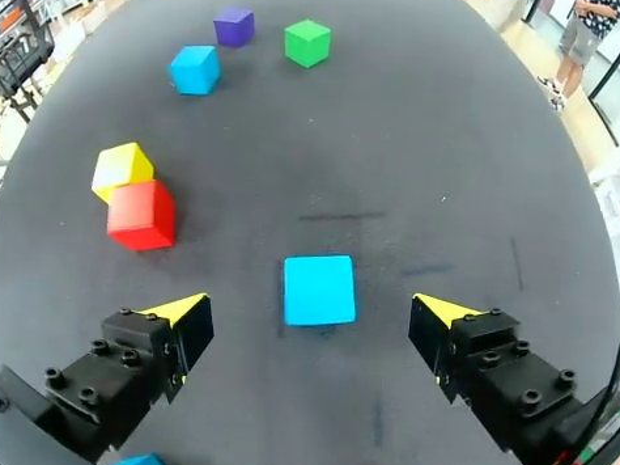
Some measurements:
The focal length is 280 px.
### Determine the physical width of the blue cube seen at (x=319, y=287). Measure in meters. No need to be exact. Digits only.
0.03

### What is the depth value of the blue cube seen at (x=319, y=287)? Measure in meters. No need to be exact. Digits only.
0.12

